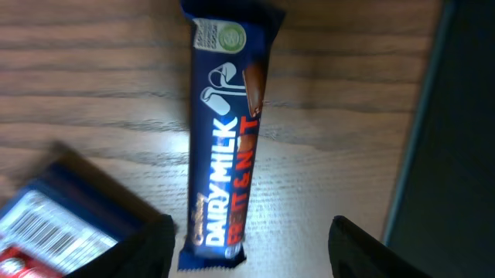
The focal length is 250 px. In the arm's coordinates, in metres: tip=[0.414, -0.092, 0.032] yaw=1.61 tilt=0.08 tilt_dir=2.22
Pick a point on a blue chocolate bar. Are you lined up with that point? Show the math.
Blue chocolate bar: at (236, 25)
Spot straight below the gripper: (243, 186)
Offset right in the picture ~ -0.003 m
Offset up in the picture ~ 0.071 m
Picture right, in the arm's axes = (cos(yaw), sin(yaw)) = (cos(1.61), sin(1.61)) = (-0.039, 0.999)
Picture up, in the arm's axes = (-sin(yaw), cos(yaw)) = (-0.999, -0.039)
Move = offset right * picture right + offset up * picture up = -0.003 * (-0.039, 0.999) + 0.071 * (-0.999, -0.039) = (-0.071, -0.006) m
New position = tip + move = (0.414, -0.092) + (-0.071, -0.006) = (0.343, -0.098) m
Length of the move = sqrt((-0.071)**2 + (-0.006)**2) = 0.071 m
Lined up (within 0.02 m)? 0.071 >= 0.02, so no
